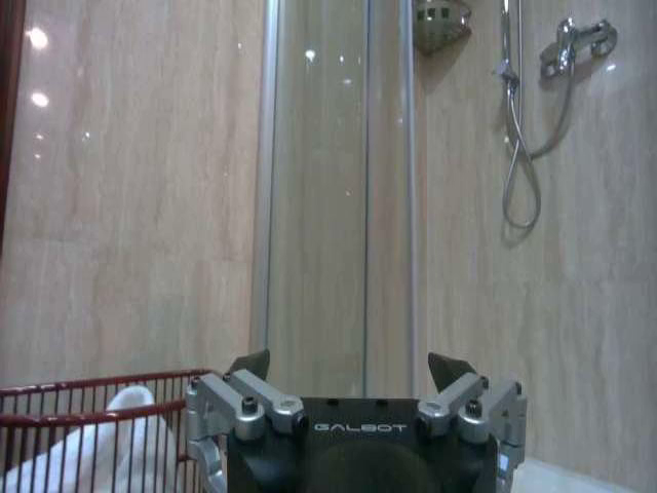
I want to know how far pixel column 642, row 128 is from the camera. I need it in mm. Answer in JSON.
Answer:
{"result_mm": 992}
Estimate how far pixel column 318, row 329 lies from the hose at pixel column 519, row 155 in the physical scene. I need it in mm. Answer in JSON.
Answer:
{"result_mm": 952}
Where along the depth axis is pixel column 601, row 375, counting from the camera? I need it in mm. Answer in JSON.
Answer:
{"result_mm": 999}
Work out how far pixel column 642, row 128 is from pixel column 601, row 375. I need it in mm. Answer in JSON.
Answer:
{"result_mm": 565}
